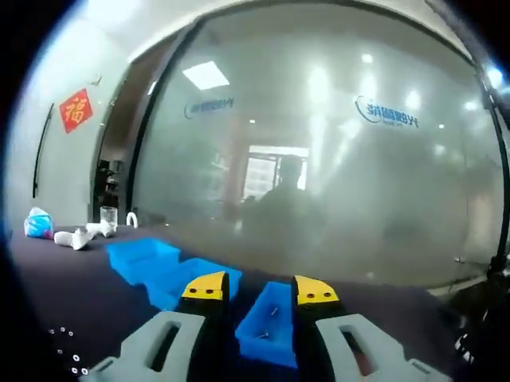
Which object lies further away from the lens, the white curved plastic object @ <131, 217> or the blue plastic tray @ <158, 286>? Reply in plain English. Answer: Between the white curved plastic object @ <131, 217> and the blue plastic tray @ <158, 286>, the object deeper in the scene is the white curved plastic object.
